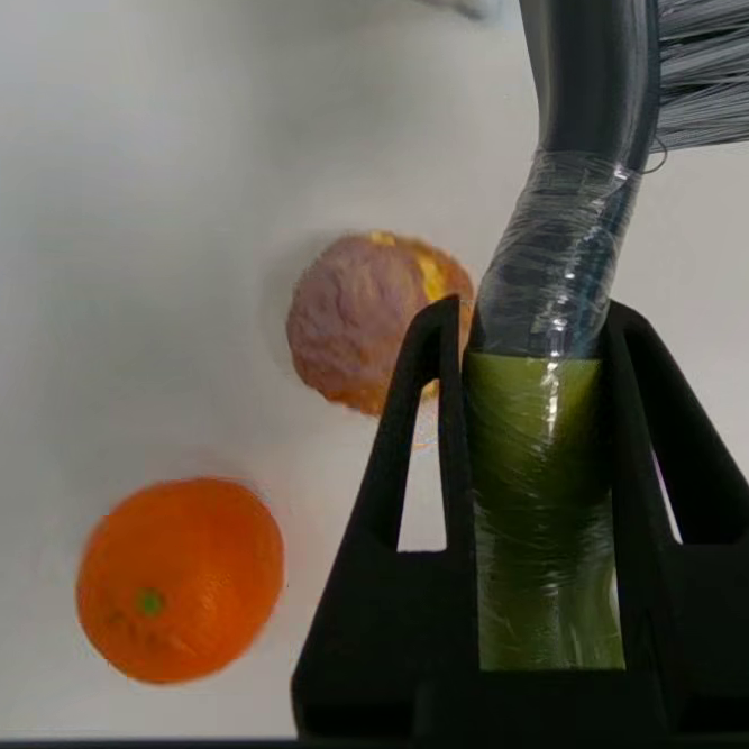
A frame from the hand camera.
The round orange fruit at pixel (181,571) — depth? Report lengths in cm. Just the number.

24.6

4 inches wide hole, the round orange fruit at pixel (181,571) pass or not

Yes.

